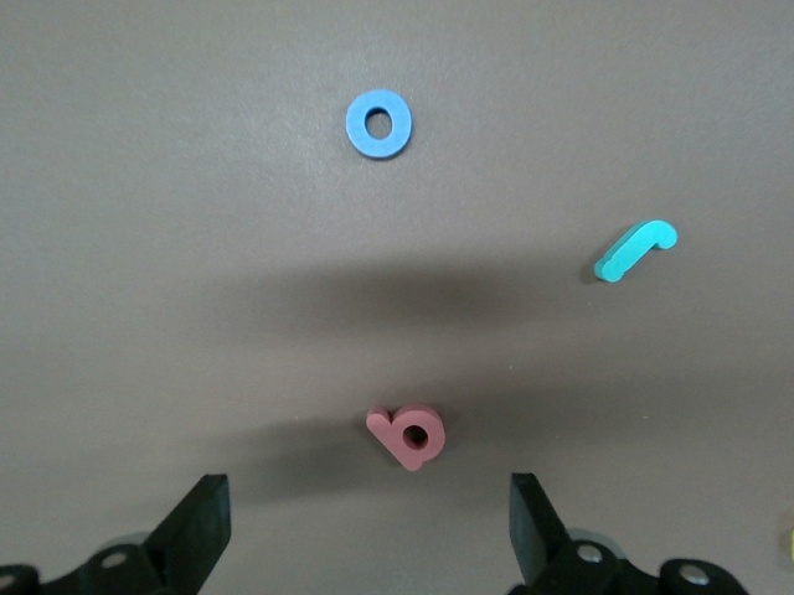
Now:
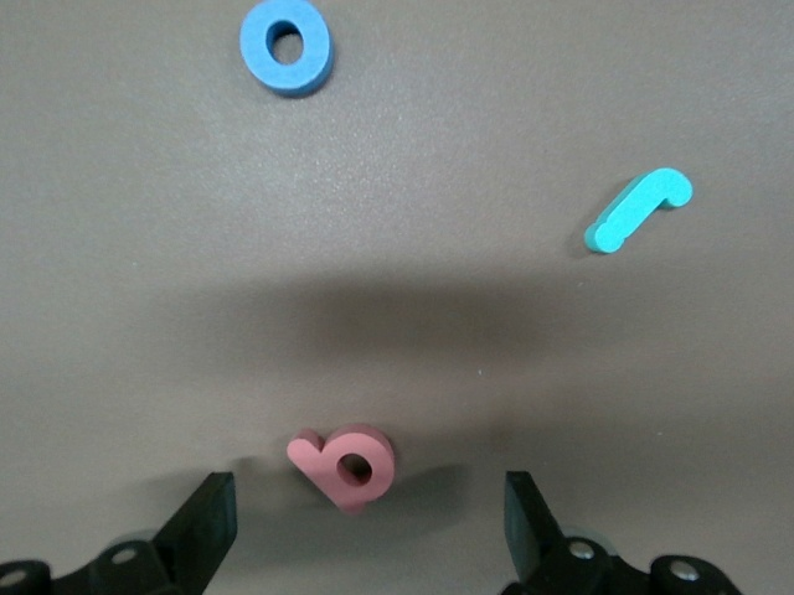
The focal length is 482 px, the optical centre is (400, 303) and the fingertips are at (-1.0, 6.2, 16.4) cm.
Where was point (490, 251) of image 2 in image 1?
[522, 274]
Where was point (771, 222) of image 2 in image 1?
[736, 262]
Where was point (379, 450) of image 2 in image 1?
[434, 423]
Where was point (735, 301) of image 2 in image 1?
[707, 319]
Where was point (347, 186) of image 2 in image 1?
[417, 226]
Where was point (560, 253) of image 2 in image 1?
[575, 279]
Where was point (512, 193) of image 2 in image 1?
[541, 234]
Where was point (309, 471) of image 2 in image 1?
[382, 438]
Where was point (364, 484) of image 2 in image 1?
[422, 448]
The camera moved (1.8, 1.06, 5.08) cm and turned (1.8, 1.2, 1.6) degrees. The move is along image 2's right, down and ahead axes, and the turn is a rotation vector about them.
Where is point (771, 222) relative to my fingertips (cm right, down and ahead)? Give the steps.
Match in image 1: (736, 262)
Lens distortion: small
Corrected for the turn = (736, 262) rotated by (-1.8, -1.2, -1.6) degrees = (719, 269)
Disparity in x = 719 − 771 = -52 px
Pixels from centre = 719 − 400 = 319 px
Depth = (focal length × move right − pixels from centre × move ahead) ÷ disparity = (482 × 1.8 − 319 × 5.08) ÷ (-52) = (867.6 − 1620.52) ÷ (-52) = -752.92 ÷ (-52) = 14.5 cm
Right of the camera ≈ 11.3 cm
Down from the camera ≈ -2.5 cm
From the fingertips = (right, down, depth) − fingertips = (11.3, -2.5, 14.5) − (-1.0, 6.2, 16.4) = (12.3, -8.7, -1.9) cm
Would closing now pinch that exact spot? no
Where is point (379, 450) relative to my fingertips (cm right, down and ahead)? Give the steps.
Match in image 1: (434, 423)
Lens distortion: small
Corrected for the turn = (434, 423) rotated by (-1.8, -1.2, -1.6) degrees = (428, 438)
Disparity in x = 428 − 379 = 49 px
Pixels from centre = 428 − 400 = 28 px
Depth = (focal length × move right − pixels from centre × move ahead) ÷ disparity = (482 × 1.8 − 28 × 5.08) ÷ 49 = (867.6 − 142.24) ÷ 49 = 725.36 ÷ 49 = 14.8 cm
Right of the camera = (x − centre x) × depth ÷ focal length = (379 − 400) × 14.8 ÷ 482 = -0.6 cm
Down from the camera = (y − centre y) × depth ÷ focal length = (450 − 303) × 14.8 ÷ 482 = 4.5 cm
From the fingertips = (right, down, depth) − fingertips = (-0.6, 4.5, 14.8) − (-1.0, 6.2, 16.4) = (0.4, -1.7, -1.6) cm
Would closing now pinch that exact spot? no
